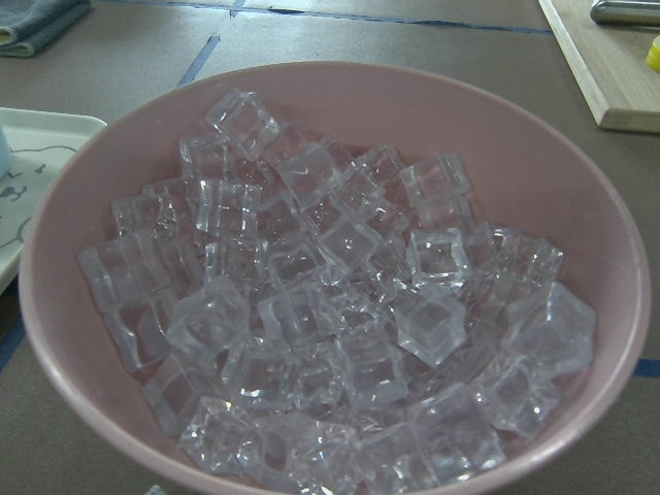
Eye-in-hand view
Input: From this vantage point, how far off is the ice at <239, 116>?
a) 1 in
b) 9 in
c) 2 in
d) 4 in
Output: b)
